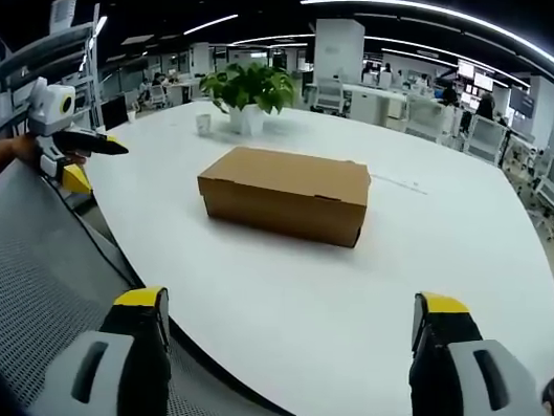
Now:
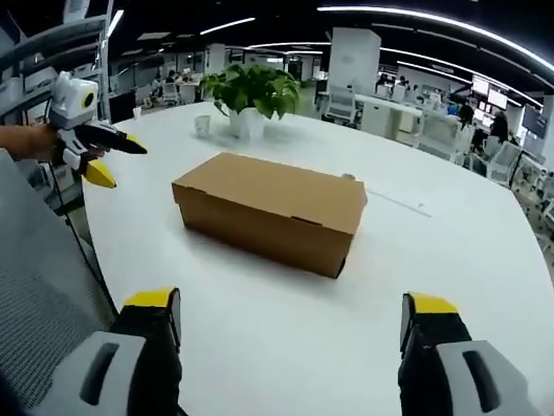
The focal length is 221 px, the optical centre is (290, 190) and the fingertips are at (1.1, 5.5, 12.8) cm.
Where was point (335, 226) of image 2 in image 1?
[352, 200]
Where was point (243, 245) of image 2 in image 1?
[265, 226]
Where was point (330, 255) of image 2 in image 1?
[346, 227]
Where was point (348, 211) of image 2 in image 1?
[358, 188]
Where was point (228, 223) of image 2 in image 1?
[254, 208]
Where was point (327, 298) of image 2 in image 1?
[344, 265]
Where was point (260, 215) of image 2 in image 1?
[282, 198]
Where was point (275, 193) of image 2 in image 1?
[295, 178]
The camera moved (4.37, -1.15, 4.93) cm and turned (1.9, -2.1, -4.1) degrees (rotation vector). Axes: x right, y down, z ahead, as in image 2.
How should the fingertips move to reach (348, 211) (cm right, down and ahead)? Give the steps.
In image 1: (358, 188)
Lens distortion: small
Without the rotation = (358, 188) rotated by (-1.9, 2.1, 4.1) degrees = (367, 201)
Disparity in x = 367 − 348 = 19 px
Pixels from centre = 367 − 290 = 77 px
Depth = (focal length × move right − pixels from centre × move ahead) ÷ disparity = (221 × 4.37 − 77 × 4.93) ÷ 19 = (965.77 − 379.61) ÷ 19 = 586.16 ÷ 19 = 30.9 cm
Right of the camera ≈ 8.3 cm
Down from the camera ≈ 3.0 cm
Offset = (right, down, depth) − fingertips = (8.3, 3.0, 30.9) − (1.1, 5.5, 12.8) = (7.2, -2.5, 18.1) cm
If I closed now, would that point be between the fingertips? no
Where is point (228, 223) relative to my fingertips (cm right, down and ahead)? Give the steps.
In image 1: (254, 208)
Lens distortion: small
Without the rotation = (254, 208) rotated by (-1.9, 2.1, 4.1) degrees = (261, 213)
Disparity in x = 261 − 228 = 33 px
Pixels from centre = 261 − 290 = -29 px
Depth = (focal length × move right − pixels from centre × move ahead) ÷ disparity = (221 × 4.37 − (-29) × 4.93) ÷ 33 = (965.77 − (-142.97)) ÷ 33 = 1108.74 ÷ 33 = 33.6 cm
Right of the camera ≈ -9.7 cm
Down from the camera ≈ 5.3 cm
Offset = (right, down, depth) − fingertips = (-9.7, 5.3, 33.6) − (1.1, 5.5, 12.8) = (-10.8, -0.2, 20.8) cm
If I closed now, would that point be between the fingertips? no
